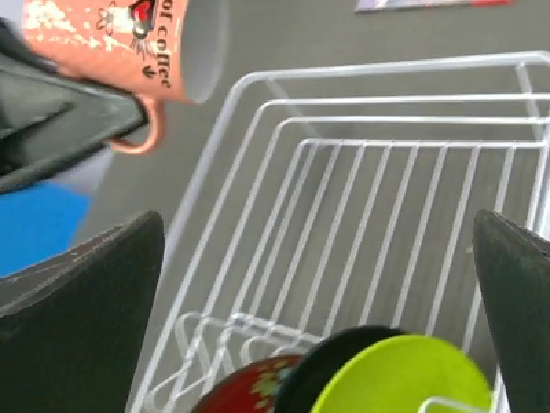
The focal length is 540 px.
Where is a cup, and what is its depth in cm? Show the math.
Pixel: (134, 29)
Opposite edges: (56, 64), (226, 54)
Span in pixels = √((226 − 56)² + (64 − 54)²) = 170 px
Actual span ≈ 8.3 cm
Depth = focal length × actual span ÷ span in pixels = 540 × 8.3 ÷ 170 = 26.4 cm
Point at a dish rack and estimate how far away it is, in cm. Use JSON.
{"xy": [341, 181], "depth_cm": 54.9}
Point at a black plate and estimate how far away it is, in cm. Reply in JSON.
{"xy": [311, 376], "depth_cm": 32.6}
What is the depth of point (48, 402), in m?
0.086
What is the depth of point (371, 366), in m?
0.319
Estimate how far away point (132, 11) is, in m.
0.247
